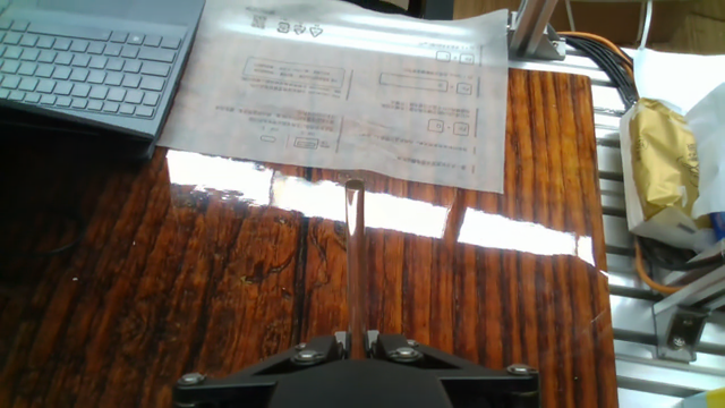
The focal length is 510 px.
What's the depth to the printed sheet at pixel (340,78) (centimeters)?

55 centimeters

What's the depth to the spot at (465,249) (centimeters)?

46 centimeters

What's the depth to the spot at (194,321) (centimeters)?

43 centimeters

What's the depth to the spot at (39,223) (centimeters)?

47 centimeters

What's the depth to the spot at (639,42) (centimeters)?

158 centimeters

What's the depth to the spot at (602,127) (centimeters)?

53 centimeters

